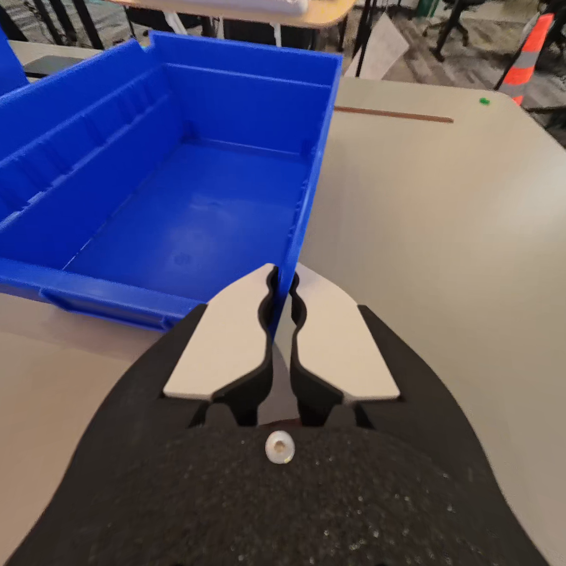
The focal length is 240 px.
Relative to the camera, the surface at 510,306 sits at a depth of 20.7 centimetres.
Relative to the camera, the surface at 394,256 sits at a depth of 23.4 centimetres.
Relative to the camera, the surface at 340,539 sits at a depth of 3.8 centimetres.
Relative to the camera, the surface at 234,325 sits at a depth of 8.4 centimetres.
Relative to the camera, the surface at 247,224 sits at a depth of 24.6 centimetres.
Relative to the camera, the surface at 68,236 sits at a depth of 20.6 centimetres.
